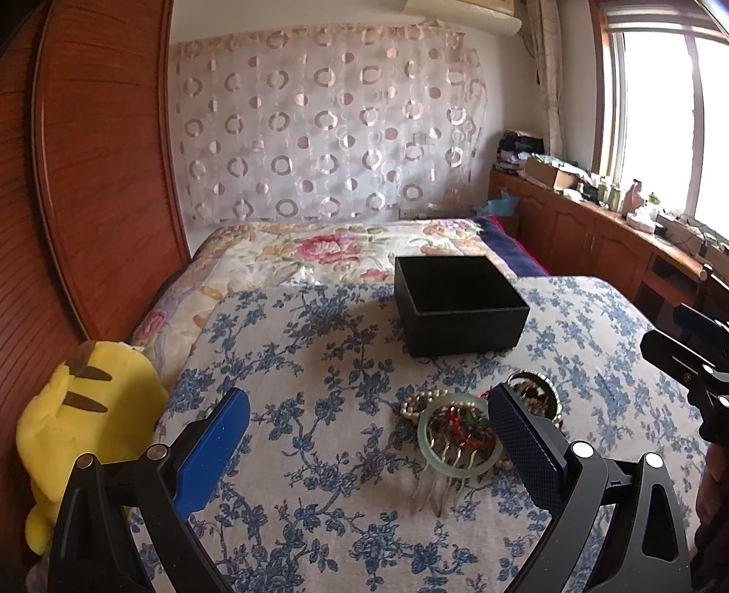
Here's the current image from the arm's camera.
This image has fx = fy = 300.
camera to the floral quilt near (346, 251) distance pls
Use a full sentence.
Along the camera's viewing axis, the floral quilt near (346, 251) is 1.22 meters out.

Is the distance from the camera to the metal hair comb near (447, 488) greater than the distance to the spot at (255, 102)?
no

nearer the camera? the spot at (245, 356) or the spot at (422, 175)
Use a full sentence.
In the depth comparison of the spot at (245, 356) and the spot at (422, 175), the closer one is the spot at (245, 356).

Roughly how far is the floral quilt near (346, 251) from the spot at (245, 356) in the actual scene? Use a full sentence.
The distance of the floral quilt near (346, 251) from the spot at (245, 356) is about 0.95 meters.

